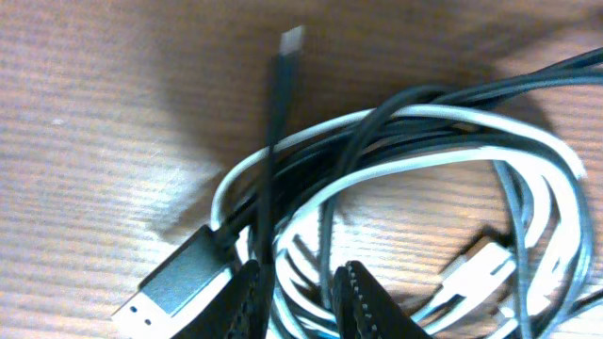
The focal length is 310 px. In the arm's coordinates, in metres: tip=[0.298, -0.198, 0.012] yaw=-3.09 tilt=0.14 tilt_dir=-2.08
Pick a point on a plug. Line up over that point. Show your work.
Plug: pixel (181, 286)
Where the gripper would land: (297, 243)
Offset right in the image: about -0.038 m
Offset up in the image: about -0.004 m
Image right, in the arm's axes = (cos(yaw), sin(yaw)) = (cos(-3.09), sin(-3.09)) = (-0.999, -0.052)
Image up, in the arm's axes = (-sin(yaw), cos(yaw)) = (0.052, -0.999)
Move = offset right * image right + offset up * image up = -0.038 * (-0.999, -0.052) + (-0.004) * (0.052, -0.999) = (0.038, 0.006) m
New position = tip + move = (0.298, -0.198) + (0.038, 0.006) = (0.336, -0.192) m
Distance to move = sqrt(0.038^2 + 0.006^2) = 0.038 m
Already lined up (within 0.02 m)? 0.038 >= 0.02, so no
